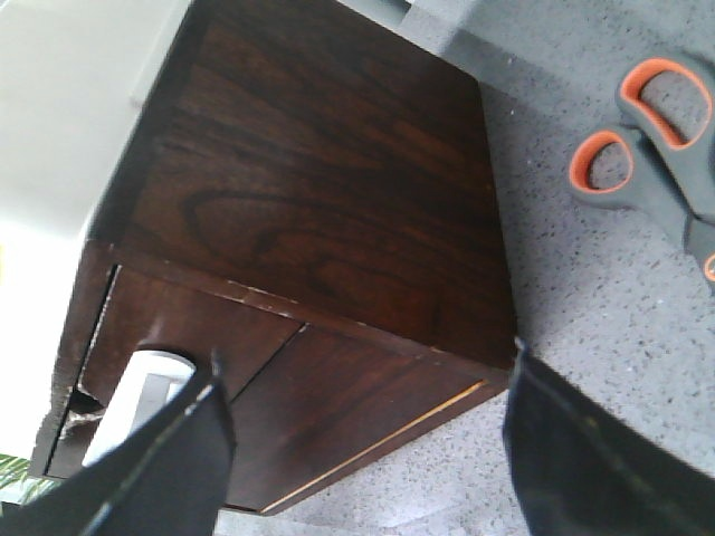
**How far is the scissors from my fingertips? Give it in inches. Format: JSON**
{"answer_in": 6.9}

